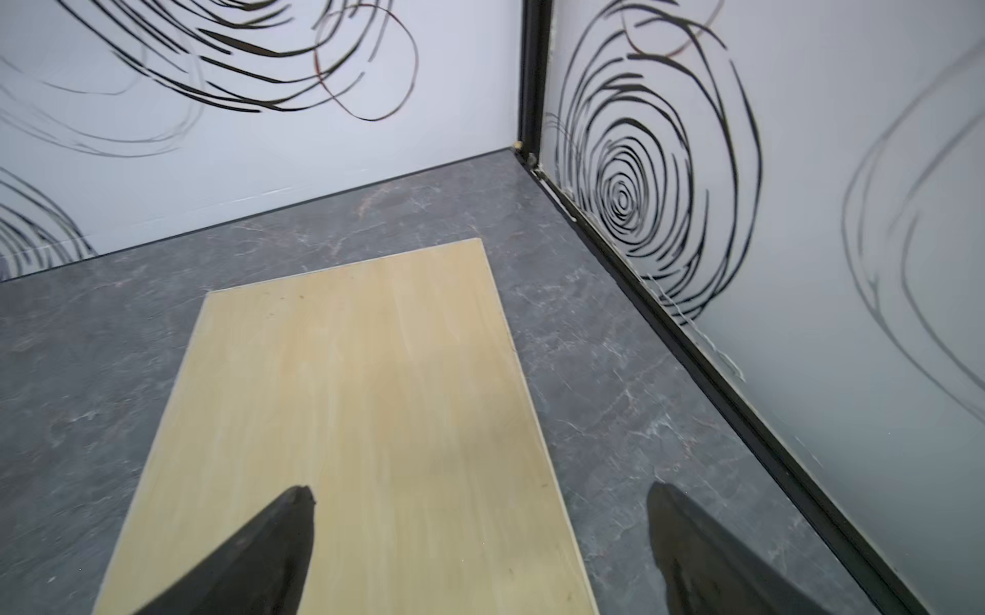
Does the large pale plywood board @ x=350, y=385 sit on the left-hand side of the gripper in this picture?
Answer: yes
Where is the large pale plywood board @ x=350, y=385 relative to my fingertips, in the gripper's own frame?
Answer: 11.5 cm to the left; 10.1 cm down; 17.3 cm forward
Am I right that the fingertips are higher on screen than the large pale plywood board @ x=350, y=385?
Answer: no
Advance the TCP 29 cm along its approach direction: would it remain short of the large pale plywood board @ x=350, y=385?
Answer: no
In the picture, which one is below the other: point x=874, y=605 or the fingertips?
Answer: point x=874, y=605
